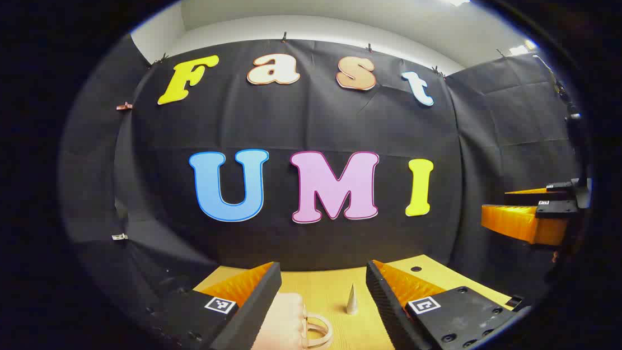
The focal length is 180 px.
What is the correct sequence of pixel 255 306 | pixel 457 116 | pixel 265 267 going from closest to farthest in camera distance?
pixel 255 306
pixel 265 267
pixel 457 116

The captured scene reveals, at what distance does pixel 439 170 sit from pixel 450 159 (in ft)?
0.462

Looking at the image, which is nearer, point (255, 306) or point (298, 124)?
point (255, 306)

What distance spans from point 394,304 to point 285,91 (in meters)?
0.865

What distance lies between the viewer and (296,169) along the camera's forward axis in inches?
28.35

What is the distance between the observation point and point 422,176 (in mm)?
781

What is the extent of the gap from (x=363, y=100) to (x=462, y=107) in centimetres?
79.9

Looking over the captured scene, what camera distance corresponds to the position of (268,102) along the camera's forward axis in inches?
28.83

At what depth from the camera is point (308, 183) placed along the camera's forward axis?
0.717 meters

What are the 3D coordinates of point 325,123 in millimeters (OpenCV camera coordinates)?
(59, -252, 751)

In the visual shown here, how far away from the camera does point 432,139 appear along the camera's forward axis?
82.3 centimetres

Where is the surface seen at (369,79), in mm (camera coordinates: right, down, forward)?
(302, -597, 828)

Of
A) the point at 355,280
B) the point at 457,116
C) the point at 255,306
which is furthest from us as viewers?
the point at 457,116

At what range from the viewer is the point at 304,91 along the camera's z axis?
0.752 m

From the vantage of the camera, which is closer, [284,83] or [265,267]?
[265,267]

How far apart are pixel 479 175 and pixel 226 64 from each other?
5.341ft

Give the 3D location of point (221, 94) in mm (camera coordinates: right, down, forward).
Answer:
(-436, -435, 713)

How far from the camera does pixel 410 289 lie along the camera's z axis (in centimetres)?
7.3

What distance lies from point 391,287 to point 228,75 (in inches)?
40.80

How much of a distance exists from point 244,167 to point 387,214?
658 mm

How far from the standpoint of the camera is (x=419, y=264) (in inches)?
27.26

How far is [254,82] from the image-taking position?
2.428ft

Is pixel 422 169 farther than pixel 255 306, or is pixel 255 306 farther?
pixel 422 169
